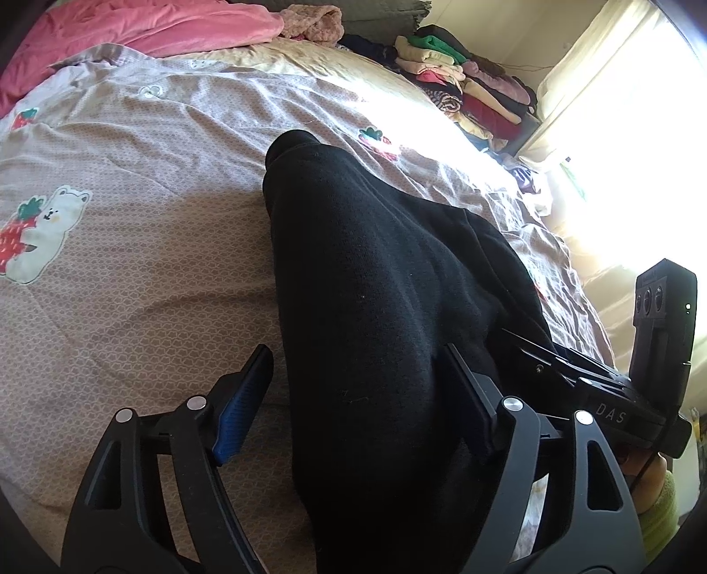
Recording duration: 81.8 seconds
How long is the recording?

81.8 seconds

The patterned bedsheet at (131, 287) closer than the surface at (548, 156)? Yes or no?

Yes.

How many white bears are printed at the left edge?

One bear

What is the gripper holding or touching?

The gripper on the right is touching the black fabric.

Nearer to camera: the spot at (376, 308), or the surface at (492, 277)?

The spot at (376, 308).

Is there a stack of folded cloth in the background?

Yes, there is a stack of folded cloth near the window.

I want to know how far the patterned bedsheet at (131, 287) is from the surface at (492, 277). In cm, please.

22.0 cm.

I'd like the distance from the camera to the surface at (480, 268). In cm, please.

16.9 cm.

